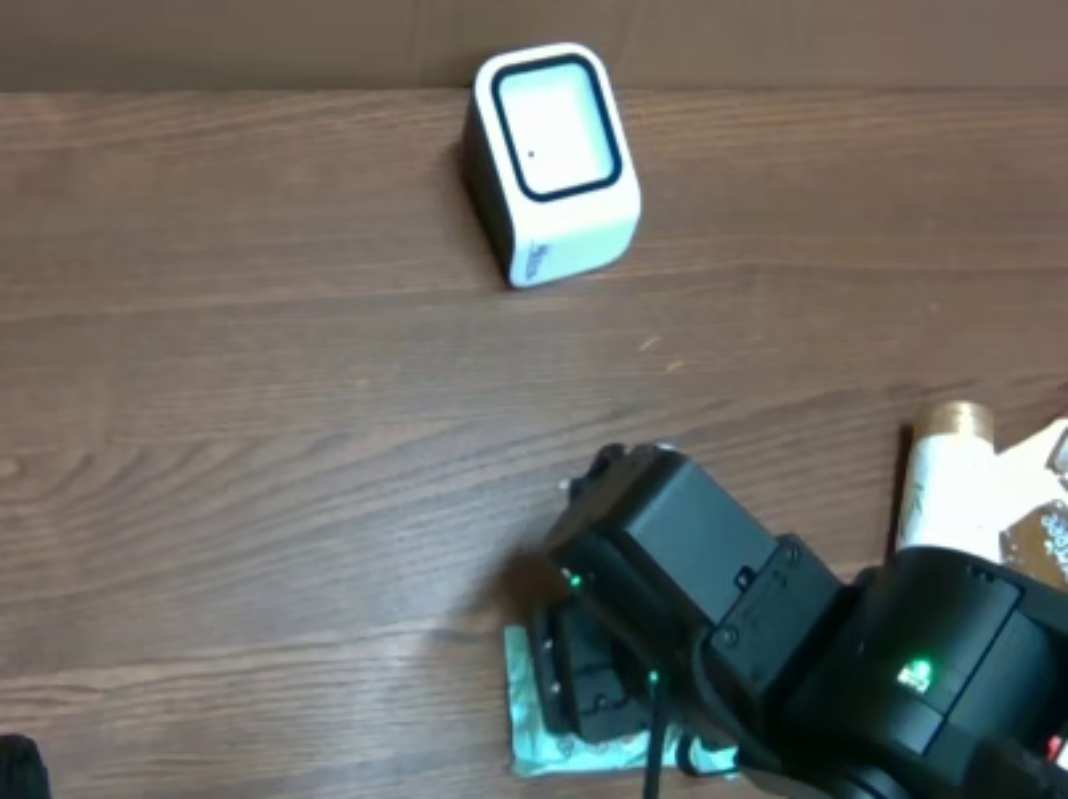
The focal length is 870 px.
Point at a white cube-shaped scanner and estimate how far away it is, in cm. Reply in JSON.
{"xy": [551, 176], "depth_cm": 52.7}
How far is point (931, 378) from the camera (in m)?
0.617
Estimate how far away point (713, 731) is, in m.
0.308
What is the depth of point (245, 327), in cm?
53.7
